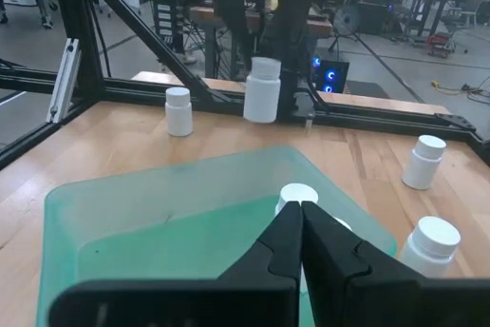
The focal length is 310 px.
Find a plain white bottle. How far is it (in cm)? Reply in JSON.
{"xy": [262, 87], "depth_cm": 35.4}
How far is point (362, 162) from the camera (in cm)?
50.0
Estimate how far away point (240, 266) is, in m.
0.064
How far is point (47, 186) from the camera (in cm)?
37.1
